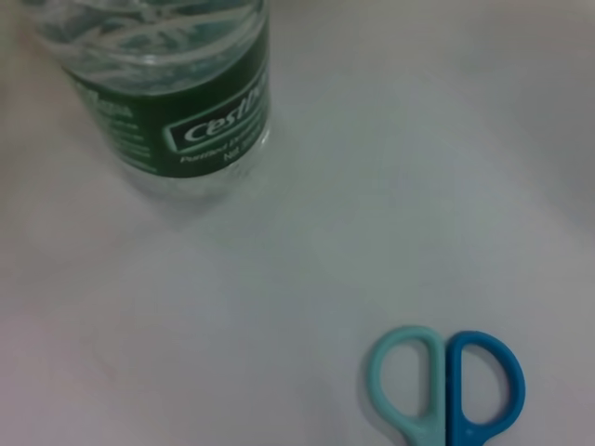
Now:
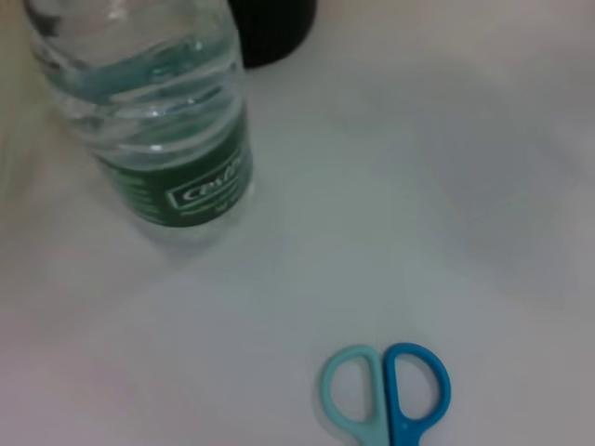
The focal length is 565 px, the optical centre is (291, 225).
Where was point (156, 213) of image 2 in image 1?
[149, 157]
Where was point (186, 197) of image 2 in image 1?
[188, 137]
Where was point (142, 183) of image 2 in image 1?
[132, 114]
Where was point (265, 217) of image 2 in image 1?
[280, 172]
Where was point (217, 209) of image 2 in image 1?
[225, 156]
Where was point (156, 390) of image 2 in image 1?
[143, 376]
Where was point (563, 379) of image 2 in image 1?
out of view
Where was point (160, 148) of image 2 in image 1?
[158, 62]
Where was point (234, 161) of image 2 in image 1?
[251, 92]
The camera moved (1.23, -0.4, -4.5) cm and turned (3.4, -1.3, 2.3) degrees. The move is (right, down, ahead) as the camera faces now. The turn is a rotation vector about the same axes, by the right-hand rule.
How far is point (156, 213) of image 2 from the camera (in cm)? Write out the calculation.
In image 1: (149, 157)
Lens distortion: small
Corrected for the turn = (149, 157) rotated by (-3.4, 1.3, -2.3) degrees = (161, 197)
Disparity in y = 197 - 213 = -16 px
Pixels from centre = 197 - 225 = -28 px
Depth = (focal length * move down - pixels from centre * move ahead) / disparity = (565 * (-0.4) - (-28) * (-4.5)) / (-16) = (-226 - 126) / (-16) = -352 / (-16) = 22.0 cm
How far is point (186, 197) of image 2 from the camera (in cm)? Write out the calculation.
In image 1: (188, 137)
Lens distortion: small
Corrected for the turn = (188, 137) rotated by (-3.4, 1.3, -2.3) degrees = (199, 175)
Disparity in y = 175 - 197 = -22 px
Pixels from centre = 175 - 225 = -50 px
Depth = (focal length * move down - pixels from centre * move ahead) / disparity = (565 * (-0.4) - (-50) * (-4.5)) / (-22) = (-226 - 225) / (-22) = -451 / (-22) = 20.5 cm
